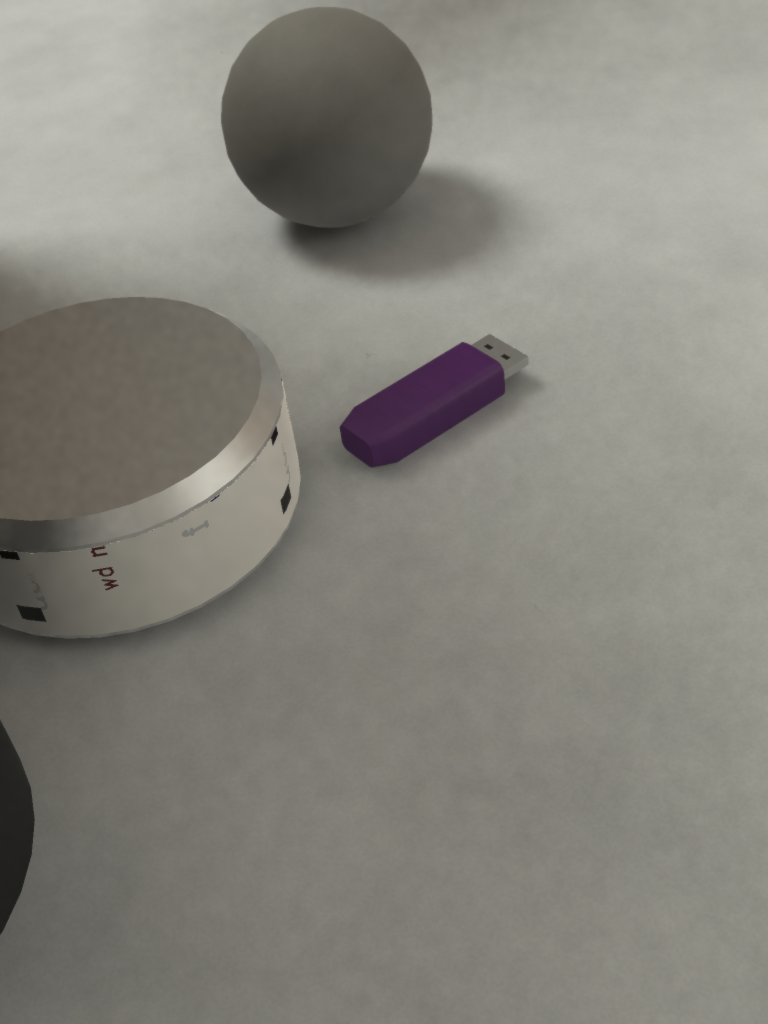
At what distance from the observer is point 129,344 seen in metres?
0.298

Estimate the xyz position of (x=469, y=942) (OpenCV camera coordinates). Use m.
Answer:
(0.015, 0.073, 0.221)

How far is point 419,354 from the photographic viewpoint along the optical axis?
1.122 feet

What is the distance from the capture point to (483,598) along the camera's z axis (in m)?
0.277

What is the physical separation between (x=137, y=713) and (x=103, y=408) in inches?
2.62

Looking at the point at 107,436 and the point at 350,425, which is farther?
the point at 350,425

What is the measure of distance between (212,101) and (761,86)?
188 mm

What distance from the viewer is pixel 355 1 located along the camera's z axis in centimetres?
51.3

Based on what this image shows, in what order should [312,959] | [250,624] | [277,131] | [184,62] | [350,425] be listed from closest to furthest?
[312,959]
[250,624]
[350,425]
[277,131]
[184,62]

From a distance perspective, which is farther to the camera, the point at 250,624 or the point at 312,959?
the point at 250,624

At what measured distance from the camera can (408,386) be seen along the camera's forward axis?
316mm

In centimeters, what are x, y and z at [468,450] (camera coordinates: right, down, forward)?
(2.0, -1.5, 31.2)

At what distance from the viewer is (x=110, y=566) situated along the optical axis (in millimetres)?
262

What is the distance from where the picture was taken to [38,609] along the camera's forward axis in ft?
0.889

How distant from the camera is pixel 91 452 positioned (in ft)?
0.890

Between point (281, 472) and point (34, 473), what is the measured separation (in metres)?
0.052

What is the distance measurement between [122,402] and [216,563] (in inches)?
1.64
